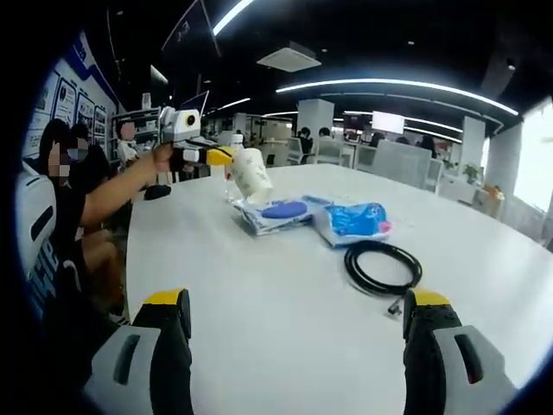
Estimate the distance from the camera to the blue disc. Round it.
Roughly 0.42 m
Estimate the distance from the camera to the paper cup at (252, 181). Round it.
Roughly 0.32 m
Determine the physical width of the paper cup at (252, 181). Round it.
Roughly 0.06 m
